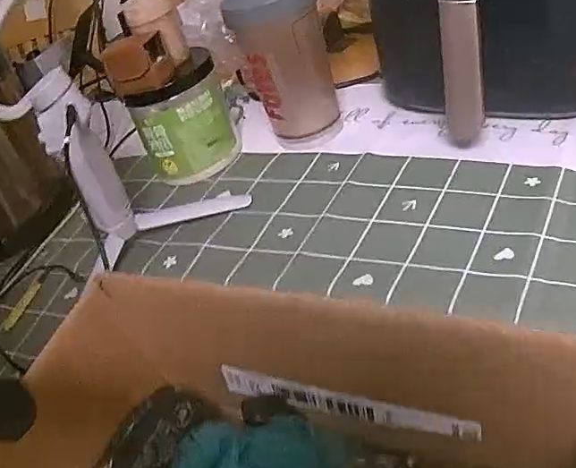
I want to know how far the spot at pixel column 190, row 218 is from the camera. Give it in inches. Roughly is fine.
26 inches
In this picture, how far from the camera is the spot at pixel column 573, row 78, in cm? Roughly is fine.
59 centimeters
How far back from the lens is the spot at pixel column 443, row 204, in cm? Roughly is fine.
56 centimeters
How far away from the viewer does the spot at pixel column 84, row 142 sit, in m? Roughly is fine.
0.57 meters
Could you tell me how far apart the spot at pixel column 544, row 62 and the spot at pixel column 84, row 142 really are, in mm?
412 millimeters
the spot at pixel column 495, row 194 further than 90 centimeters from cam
no
